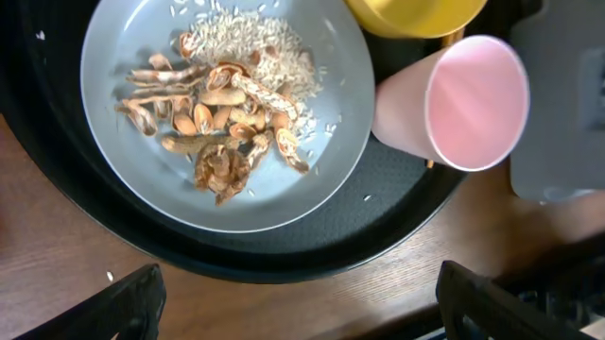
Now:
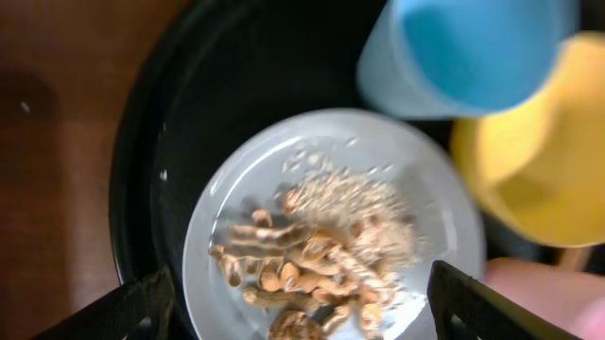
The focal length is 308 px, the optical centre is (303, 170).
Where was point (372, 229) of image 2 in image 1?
[271, 58]
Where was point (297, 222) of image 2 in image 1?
[198, 64]
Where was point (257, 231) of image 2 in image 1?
[158, 75]
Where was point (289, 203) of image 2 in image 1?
[186, 47]
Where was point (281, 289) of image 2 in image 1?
[198, 133]
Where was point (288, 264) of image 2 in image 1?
[199, 107]
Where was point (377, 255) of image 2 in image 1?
[280, 82]
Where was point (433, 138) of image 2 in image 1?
out of view
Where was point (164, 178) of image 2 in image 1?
[42, 39]
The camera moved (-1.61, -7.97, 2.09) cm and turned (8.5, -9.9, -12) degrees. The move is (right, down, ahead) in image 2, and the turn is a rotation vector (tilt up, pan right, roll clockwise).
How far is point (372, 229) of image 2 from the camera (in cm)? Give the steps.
In image 1: (271, 58)
Lens distortion: small
Corrected for the turn = (271, 58) rotated by (-8.5, 9.9, 12) degrees = (343, 108)
Parallax in y = 108 − 229 = -121 px
Pixels from centre = 108 − 170 = -62 px
Depth = (focal length × move down − pixels from centre × move ahead) / parallax = (308 × (-7.97) − (-62) × 2.09) / (-121) = (-2454.76 − (-129.58)) / (-121) = -2325.18 / (-121) = 19.2 cm
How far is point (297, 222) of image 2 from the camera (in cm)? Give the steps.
In image 1: (198, 64)
Lens distortion: small
Corrected for the turn = (198, 64) rotated by (-8.5, 9.9, 12) degrees = (275, 103)
Parallax in y = 103 − 222 = -119 px
Pixels from centre = 103 − 170 = -67 px
Depth = (focal length × move down − pixels from centre × move ahead) / parallax = (308 × (-7.97) − (-67) × 2.09) / (-119) = (-2454.76 − (-140.03)) / (-119) = -2314.73 / (-119) = 19.5 cm
